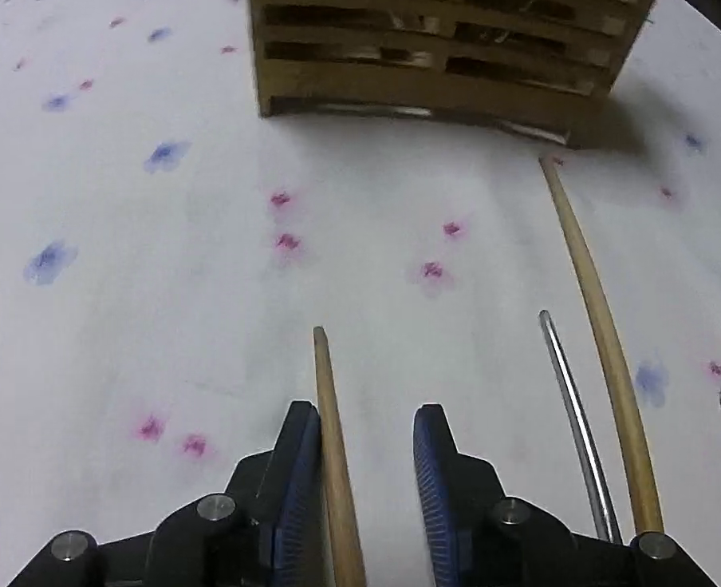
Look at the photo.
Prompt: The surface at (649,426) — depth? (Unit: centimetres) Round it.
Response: Around 13 centimetres.

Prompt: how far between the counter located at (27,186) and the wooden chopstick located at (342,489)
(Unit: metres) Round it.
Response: My estimate is 0.16 metres.

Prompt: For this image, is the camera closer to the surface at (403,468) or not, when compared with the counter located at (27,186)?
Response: Yes.

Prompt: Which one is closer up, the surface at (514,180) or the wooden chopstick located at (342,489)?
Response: It's the wooden chopstick located at (342,489).

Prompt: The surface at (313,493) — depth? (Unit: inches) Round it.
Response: The depth is 4 inches.

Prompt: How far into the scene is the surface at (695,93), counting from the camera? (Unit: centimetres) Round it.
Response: The camera is 24 centimetres from the surface at (695,93).

